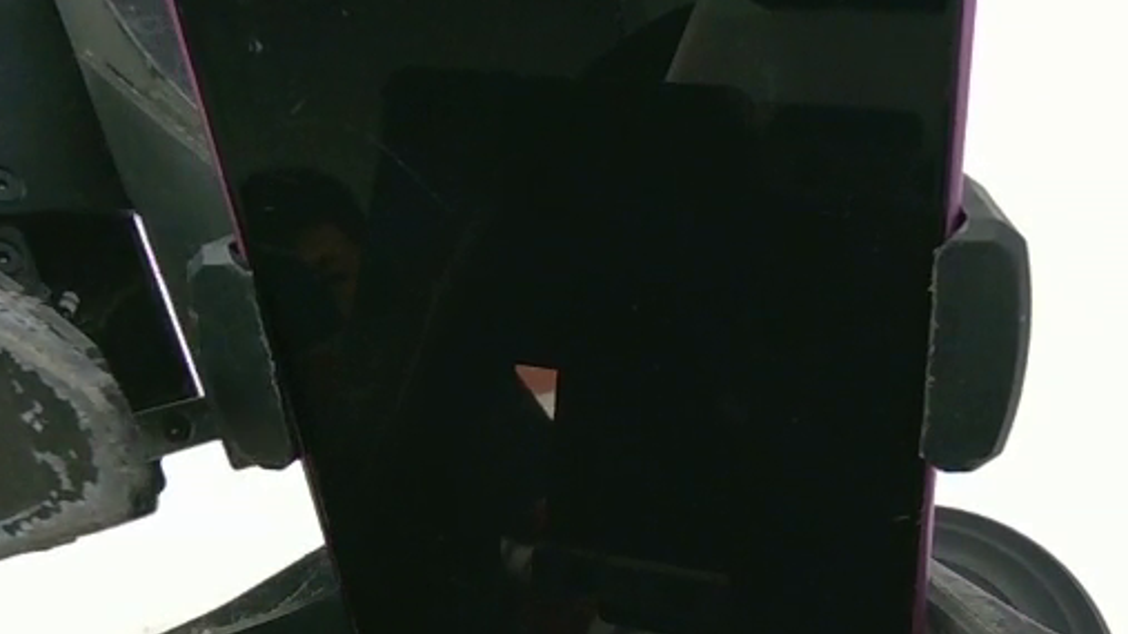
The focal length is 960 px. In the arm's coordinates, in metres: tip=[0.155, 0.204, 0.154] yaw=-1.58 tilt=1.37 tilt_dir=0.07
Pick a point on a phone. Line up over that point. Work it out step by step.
Phone: pixel (590, 136)
Where the gripper would land: (635, 573)
Error right in the image ~ 0.024 m, ignoring height (the point only appears left of the landing spot because of the viewpoint)
Error up in the image ~ 0.014 m
Image right, in the arm's axes = (cos(yaw), sin(yaw)) = (cos(-1.58), sin(-1.58)) = (-0.009, -1.000)
Image up, in the arm's axes = (-sin(yaw), cos(yaw)) = (1.000, -0.009)
Move = error right * image right + error up * image up = 0.024 * (-0.009, -1.000) + 0.014 * (1.000, -0.009) = (0.014, -0.024) m
Goal = tip + move = (0.155, 0.204) + (0.014, -0.024) = (0.169, 0.180) m
Length of the move = sqrt(0.014**2 + (-0.024)**2) = 0.028 m
Lined up before moving (within 0.02 m)? 0.028 >= 0.02, so no
